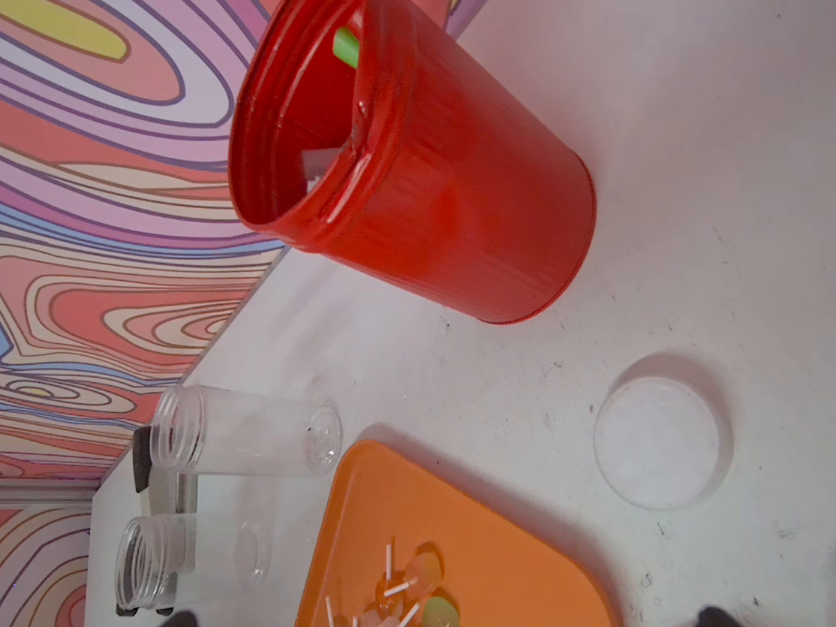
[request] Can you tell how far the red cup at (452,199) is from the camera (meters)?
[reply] around 0.210 meters
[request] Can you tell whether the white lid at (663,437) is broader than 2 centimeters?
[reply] yes
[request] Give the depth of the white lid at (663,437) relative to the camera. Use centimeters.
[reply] around 21.7 centimeters
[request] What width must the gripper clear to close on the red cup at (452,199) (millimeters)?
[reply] around 101 millimeters
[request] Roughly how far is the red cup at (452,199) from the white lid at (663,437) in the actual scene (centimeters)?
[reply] around 13.1 centimeters
